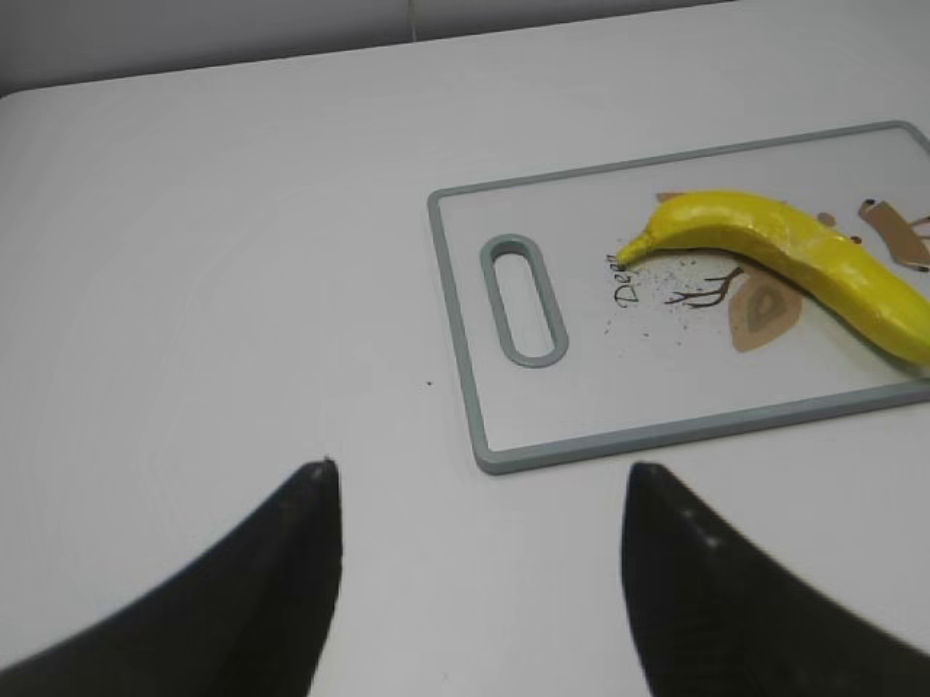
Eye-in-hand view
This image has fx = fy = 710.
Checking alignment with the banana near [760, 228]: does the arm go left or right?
right

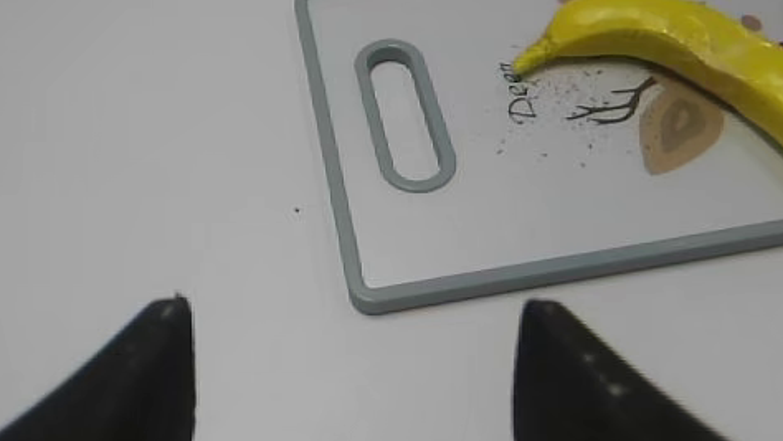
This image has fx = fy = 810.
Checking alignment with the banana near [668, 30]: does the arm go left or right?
right

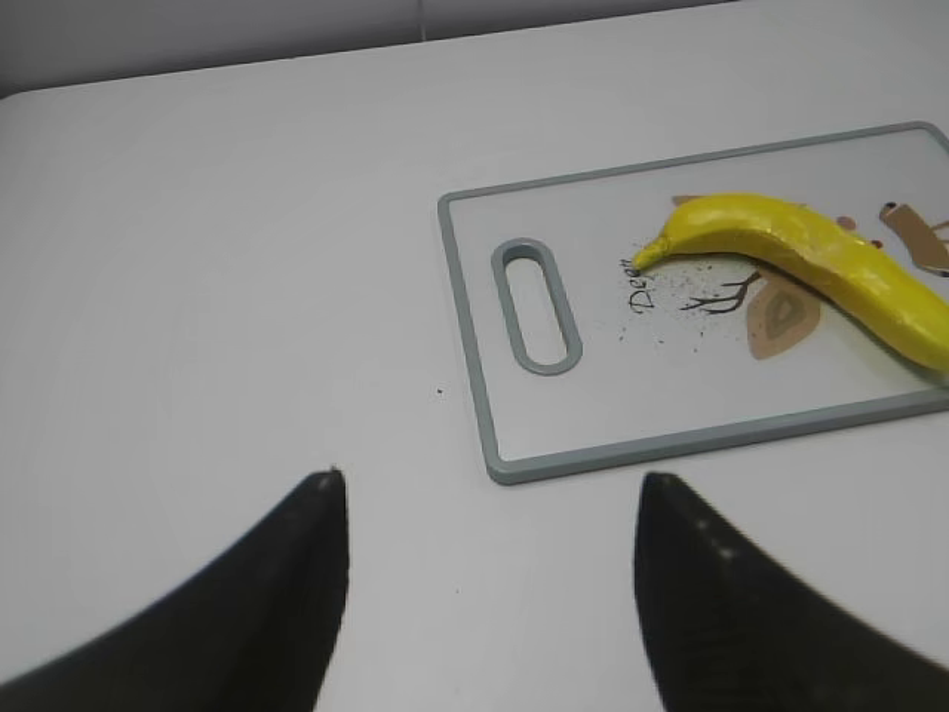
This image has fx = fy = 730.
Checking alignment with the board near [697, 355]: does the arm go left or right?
right

